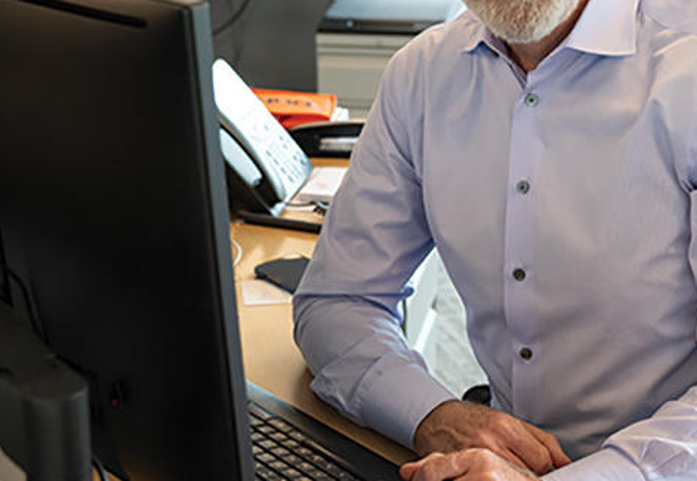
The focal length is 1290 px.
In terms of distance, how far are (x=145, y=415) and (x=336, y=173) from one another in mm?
1329

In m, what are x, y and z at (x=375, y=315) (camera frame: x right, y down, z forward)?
(0.03, 0.08, 1.45)

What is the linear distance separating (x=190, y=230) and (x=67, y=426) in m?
0.13

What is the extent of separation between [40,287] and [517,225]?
68 centimetres

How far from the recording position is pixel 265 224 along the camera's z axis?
1940 mm

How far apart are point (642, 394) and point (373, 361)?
0.99 feet

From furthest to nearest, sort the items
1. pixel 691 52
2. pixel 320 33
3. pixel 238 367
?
pixel 320 33 → pixel 691 52 → pixel 238 367

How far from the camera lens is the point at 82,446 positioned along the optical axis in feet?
2.46

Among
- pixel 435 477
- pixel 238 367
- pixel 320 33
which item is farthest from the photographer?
pixel 320 33

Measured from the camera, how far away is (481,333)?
1.52 m

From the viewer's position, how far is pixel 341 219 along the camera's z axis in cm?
152

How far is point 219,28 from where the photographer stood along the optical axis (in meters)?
4.93

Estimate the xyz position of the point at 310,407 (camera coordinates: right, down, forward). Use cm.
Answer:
(-4, 18, 138)

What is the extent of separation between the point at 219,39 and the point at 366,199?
3562 mm

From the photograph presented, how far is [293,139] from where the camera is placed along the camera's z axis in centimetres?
222

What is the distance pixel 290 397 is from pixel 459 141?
340 mm

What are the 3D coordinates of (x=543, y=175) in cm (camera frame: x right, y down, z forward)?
(21, -7, 140)

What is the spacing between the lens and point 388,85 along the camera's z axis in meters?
1.52

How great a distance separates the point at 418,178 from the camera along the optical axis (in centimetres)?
152

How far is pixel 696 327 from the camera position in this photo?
137 centimetres

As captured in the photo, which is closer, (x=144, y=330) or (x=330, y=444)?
(x=144, y=330)
